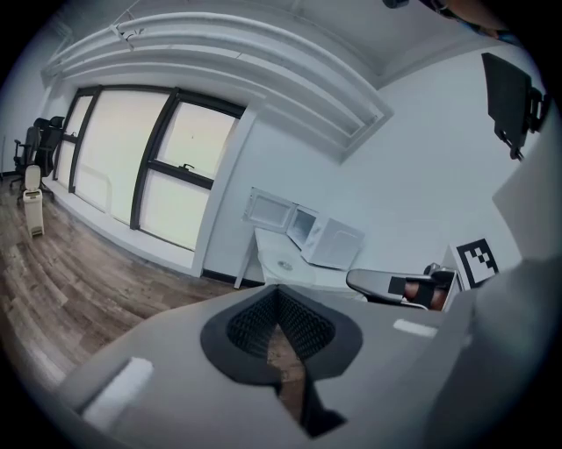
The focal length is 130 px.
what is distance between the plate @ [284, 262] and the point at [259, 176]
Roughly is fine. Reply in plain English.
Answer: approx 803 mm
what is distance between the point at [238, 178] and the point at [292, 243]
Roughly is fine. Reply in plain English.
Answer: approx 690 mm
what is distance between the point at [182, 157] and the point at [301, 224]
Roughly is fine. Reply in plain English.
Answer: approx 1373 mm
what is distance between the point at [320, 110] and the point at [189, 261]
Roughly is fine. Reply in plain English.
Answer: approx 1994 mm
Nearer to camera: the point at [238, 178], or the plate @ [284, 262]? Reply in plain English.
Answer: The plate @ [284, 262] is closer.
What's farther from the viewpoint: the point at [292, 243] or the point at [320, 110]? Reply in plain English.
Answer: The point at [320, 110].
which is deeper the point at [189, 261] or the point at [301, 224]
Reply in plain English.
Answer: The point at [189, 261] is further away.
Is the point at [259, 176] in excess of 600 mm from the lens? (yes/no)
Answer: yes
